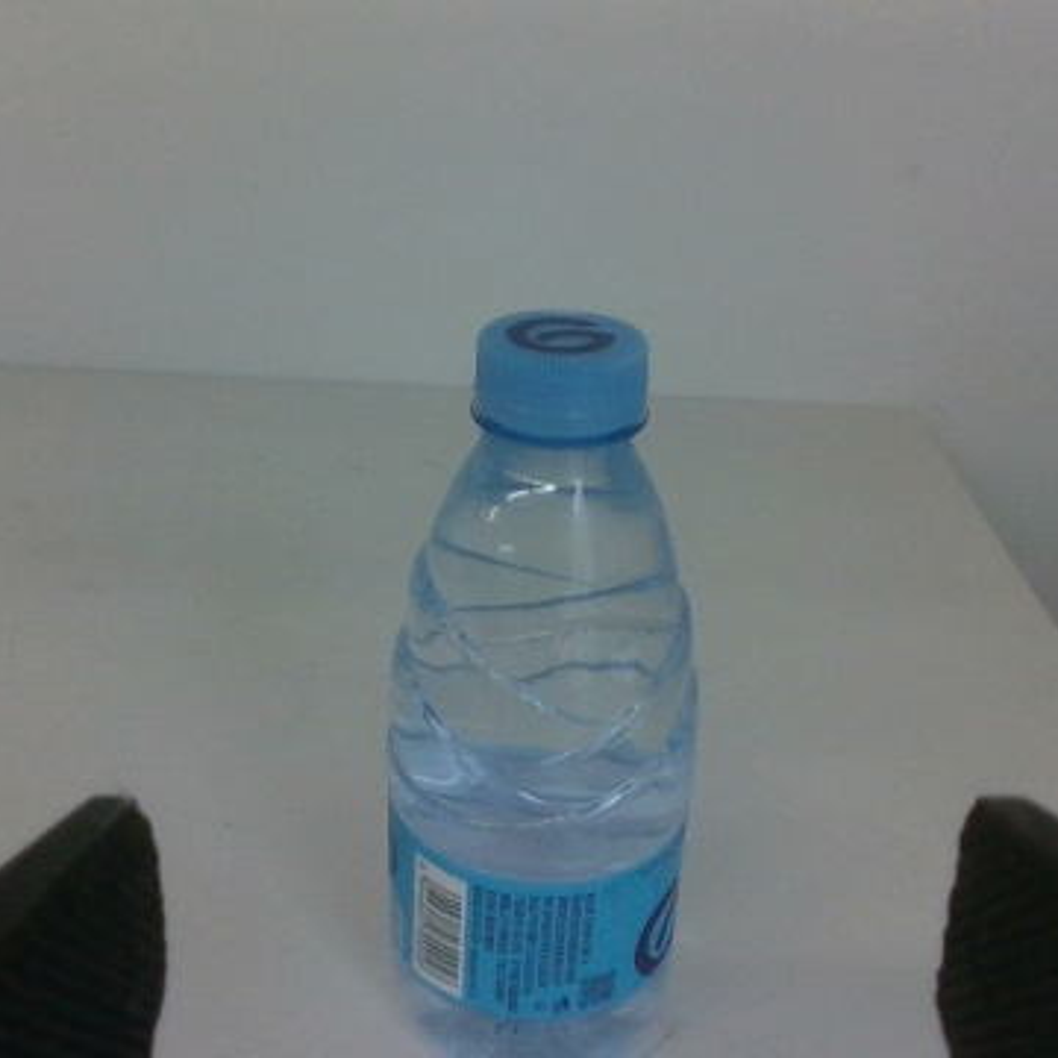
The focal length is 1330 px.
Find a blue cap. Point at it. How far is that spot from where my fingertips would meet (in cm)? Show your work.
Where the fingertips would meet: pixel (566, 881), depth ≈ 11.9 cm
Blue cap: pixel (562, 362), depth ≈ 22.8 cm
Ahead = object depth - fingertip depth = 22.8 - 11.9 = 10.9 cm
Right of the fingertips ≈ 0.5 cm
Down from the fingertips ≈ -6.0 cm
Straight-line distance = √(ahead² + right² + down²) = √(10.9² + 0.5² + (-6.0)²) = 12.5 cm
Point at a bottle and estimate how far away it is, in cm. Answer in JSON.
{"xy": [542, 677], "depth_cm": 24.1}
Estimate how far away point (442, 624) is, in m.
0.25
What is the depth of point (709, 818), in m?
0.37
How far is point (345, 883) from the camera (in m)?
0.34
